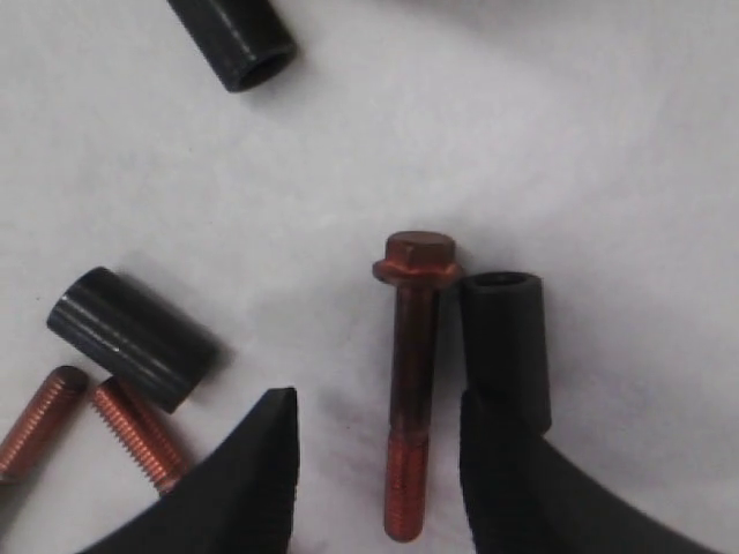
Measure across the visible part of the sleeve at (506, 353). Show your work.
Actual size ≈ 1.8 cm
Edges: (466, 357), (546, 351)
Size in the image = √((546 - 466)² + (357 - 351)²) = 80 px
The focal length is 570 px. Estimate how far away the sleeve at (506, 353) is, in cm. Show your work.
Depth = focal length × actual size / size in the image = 570 × 1.8 / 80 = 12.8 cm
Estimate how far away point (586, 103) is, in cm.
12.6
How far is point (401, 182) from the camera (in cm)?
13.1
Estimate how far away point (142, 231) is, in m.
0.135
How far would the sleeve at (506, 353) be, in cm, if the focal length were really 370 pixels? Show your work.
Depth = focal length × actual size / size in the image = 370 × 1.8 / 80 = 8.3 cm
